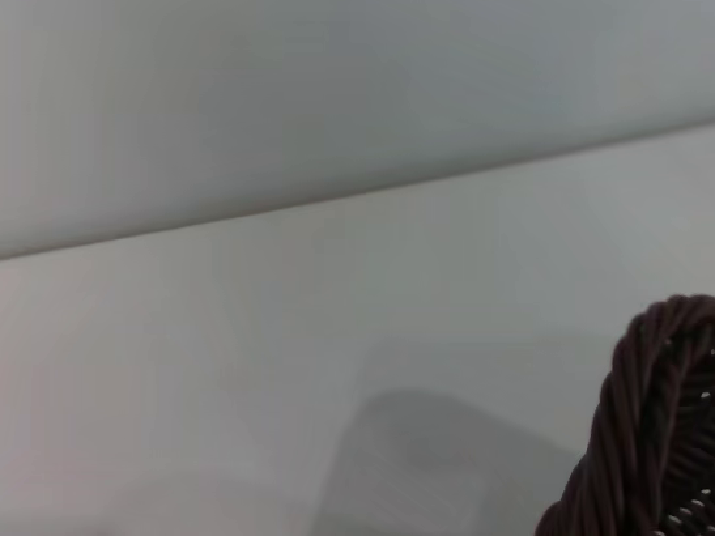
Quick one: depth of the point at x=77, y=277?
12.5 in
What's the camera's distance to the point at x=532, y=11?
13.2 in
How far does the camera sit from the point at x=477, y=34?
13.2 in
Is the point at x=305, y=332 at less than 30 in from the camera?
Yes
